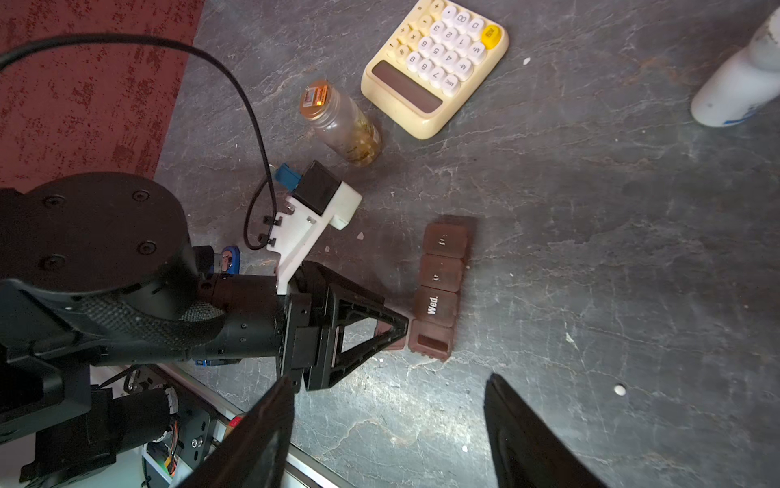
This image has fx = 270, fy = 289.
To line up with the bottle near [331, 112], the gripper should sidestep left.
As seen in the photo, from the calculator the gripper is off to the left.
